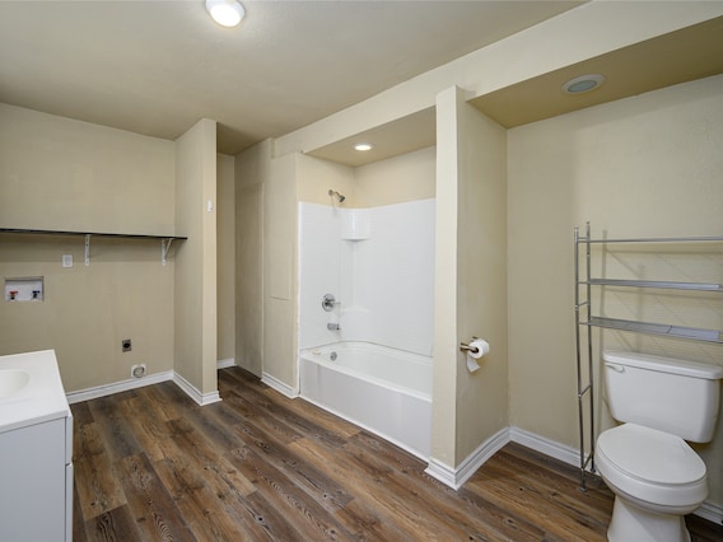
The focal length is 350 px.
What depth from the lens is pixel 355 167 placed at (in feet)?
11.8

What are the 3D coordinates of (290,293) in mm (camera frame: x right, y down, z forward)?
(-655, 203, 3147)

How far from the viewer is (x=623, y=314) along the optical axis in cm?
209

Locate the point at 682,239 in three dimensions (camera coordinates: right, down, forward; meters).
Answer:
(1.58, -0.15, 1.78)

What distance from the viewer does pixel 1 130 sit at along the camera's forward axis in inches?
100

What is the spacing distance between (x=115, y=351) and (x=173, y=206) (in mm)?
1499

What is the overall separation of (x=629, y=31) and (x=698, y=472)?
1.90 metres

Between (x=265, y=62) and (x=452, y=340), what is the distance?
2.01m

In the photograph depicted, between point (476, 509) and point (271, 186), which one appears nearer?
point (476, 509)

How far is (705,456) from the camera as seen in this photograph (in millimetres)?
1843

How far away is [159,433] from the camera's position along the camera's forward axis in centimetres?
248

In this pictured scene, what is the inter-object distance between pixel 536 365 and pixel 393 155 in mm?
2091

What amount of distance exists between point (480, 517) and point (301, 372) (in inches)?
71.2

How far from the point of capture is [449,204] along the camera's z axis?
6.65 feet

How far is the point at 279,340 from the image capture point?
3285mm

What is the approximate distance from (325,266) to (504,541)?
2355mm

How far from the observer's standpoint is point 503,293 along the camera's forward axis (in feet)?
8.15

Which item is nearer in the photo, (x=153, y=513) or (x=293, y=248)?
(x=153, y=513)

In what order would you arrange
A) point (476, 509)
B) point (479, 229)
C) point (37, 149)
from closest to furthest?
point (476, 509) < point (479, 229) < point (37, 149)

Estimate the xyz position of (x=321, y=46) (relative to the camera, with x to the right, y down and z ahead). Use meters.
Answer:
(-0.23, -1.27, 1.95)

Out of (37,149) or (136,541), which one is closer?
(136,541)

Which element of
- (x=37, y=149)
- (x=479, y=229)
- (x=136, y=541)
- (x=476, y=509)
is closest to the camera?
(x=136, y=541)

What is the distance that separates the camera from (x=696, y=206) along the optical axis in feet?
6.11
